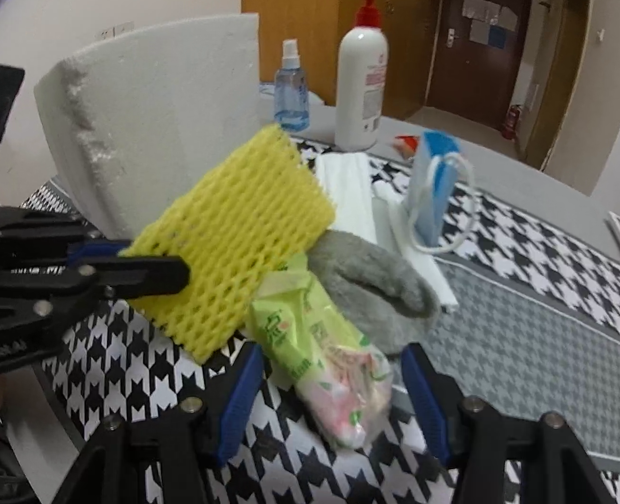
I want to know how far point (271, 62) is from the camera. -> Approximately 1.33m.
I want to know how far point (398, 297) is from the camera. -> Approximately 0.14m.
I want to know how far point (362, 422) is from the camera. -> Approximately 0.10m.
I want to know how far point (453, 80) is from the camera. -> Approximately 2.80m.
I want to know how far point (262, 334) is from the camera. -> Approximately 0.11m.
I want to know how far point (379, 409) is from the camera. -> Approximately 0.10m.
